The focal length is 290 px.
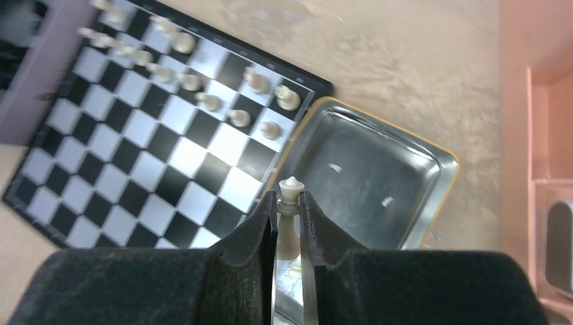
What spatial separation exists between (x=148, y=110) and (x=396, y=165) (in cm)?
25.0

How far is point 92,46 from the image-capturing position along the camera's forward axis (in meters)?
0.321

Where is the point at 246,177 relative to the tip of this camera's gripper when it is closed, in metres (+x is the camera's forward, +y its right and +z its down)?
(0.123, -0.041, -0.006)

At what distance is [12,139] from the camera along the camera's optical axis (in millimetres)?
318

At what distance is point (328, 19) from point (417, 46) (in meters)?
0.088

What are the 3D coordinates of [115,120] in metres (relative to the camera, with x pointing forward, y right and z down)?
(0.307, -0.186, -0.050)

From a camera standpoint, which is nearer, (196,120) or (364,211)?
(364,211)

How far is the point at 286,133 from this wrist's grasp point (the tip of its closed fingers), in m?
0.126

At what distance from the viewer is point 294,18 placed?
0.959ft

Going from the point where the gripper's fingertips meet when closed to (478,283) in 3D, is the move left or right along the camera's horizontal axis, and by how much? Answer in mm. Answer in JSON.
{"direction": "right", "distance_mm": 22}

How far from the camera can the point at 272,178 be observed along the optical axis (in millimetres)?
265

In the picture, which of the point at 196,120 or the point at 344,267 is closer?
the point at 344,267

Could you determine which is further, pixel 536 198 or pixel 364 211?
pixel 364 211

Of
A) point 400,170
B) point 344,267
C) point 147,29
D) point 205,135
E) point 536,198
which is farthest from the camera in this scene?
point 147,29

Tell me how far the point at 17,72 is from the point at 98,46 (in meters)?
0.126

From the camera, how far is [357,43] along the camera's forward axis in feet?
0.909

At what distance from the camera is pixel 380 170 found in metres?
0.260

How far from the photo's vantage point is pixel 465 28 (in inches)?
10.17

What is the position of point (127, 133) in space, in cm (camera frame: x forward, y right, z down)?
(30.2, -17.1, -3.5)

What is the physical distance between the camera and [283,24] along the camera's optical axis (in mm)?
294

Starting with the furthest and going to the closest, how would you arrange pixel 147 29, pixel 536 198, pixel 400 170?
pixel 147 29 > pixel 400 170 > pixel 536 198

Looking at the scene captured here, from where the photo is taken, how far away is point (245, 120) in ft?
0.891

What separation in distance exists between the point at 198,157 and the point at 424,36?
23.9cm

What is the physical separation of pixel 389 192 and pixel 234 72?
182 millimetres

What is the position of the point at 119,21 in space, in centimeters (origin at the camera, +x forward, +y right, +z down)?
(31.3, -18.6, -15.8)

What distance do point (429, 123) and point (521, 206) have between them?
0.308ft

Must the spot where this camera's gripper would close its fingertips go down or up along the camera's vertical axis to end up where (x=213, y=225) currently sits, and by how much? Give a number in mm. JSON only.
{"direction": "down", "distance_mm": 39}
